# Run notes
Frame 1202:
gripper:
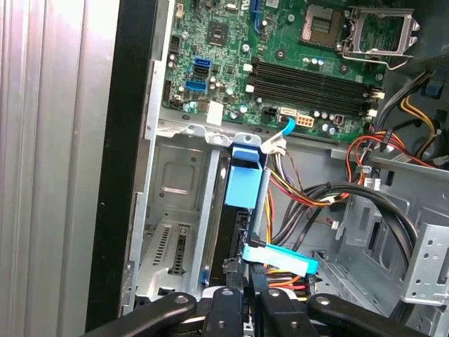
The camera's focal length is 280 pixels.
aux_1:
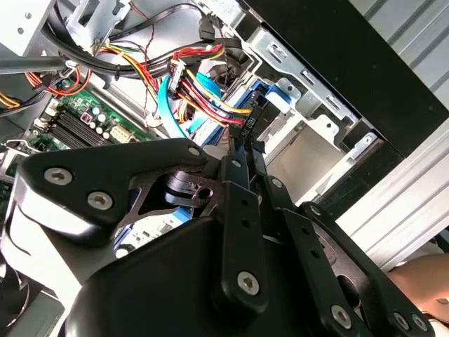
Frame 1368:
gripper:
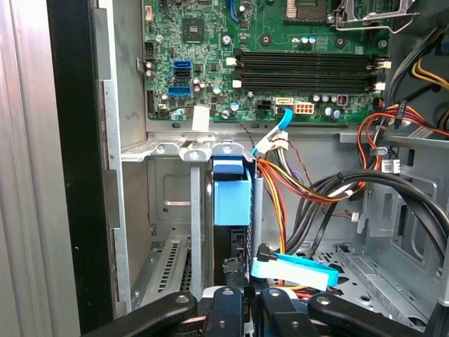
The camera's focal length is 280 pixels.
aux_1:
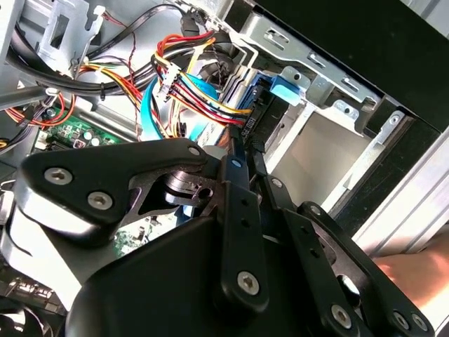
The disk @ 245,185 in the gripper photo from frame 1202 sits 18.4 cm from the camera.
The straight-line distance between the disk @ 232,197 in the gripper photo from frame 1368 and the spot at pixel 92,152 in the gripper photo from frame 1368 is 7.7 cm.
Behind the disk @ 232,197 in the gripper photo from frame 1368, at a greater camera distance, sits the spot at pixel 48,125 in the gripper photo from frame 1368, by 14.3 cm.
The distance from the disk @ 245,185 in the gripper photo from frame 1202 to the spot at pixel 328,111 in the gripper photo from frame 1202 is 19.1 cm.
